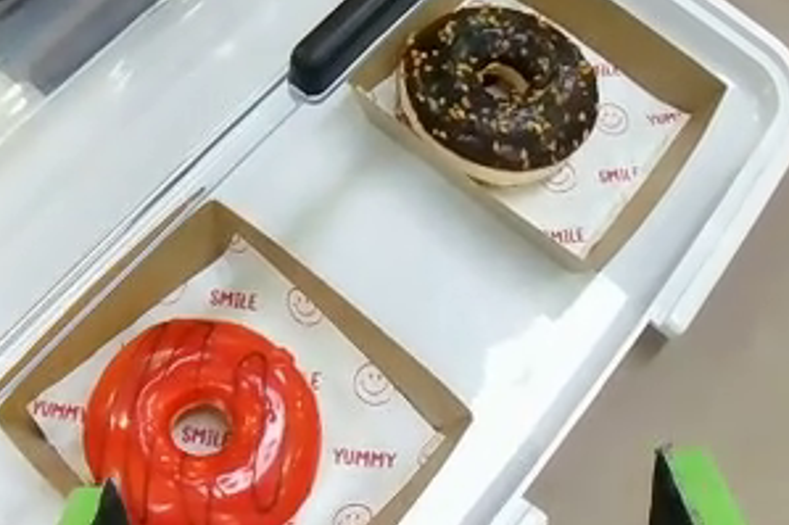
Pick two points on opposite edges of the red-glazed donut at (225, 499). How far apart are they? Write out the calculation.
Physical size ≈ 9.2 cm
Opposite edges: (85, 435), (320, 435)
Apparent size = 320 - 85 = 235 px
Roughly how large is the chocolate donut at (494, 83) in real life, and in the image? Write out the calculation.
Physical size ≈ 8.9 cm
Opposite edges: (433, 24), (566, 157)
Apparent size = √((566 - 433)² + (157 - 24)²) = 188 px
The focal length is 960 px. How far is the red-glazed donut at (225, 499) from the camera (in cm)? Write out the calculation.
Distance = focal length × physical size / apparent size = 960 × 9.2 / 235 = 37.6 cm
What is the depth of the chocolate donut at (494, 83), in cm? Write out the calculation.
Distance = focal length × physical size / apparent size = 960 × 8.9 / 188 = 45.4 cm
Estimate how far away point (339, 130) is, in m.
0.45
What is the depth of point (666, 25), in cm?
48.3
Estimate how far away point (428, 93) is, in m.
0.43
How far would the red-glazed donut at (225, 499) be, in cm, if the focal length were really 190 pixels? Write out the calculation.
Distance = focal length × physical size / apparent size = 190 × 9.2 / 235 = 7.4 cm
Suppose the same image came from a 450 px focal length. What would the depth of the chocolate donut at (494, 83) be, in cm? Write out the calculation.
Distance = focal length × physical size / apparent size = 450 × 8.9 / 188 = 21.3 cm
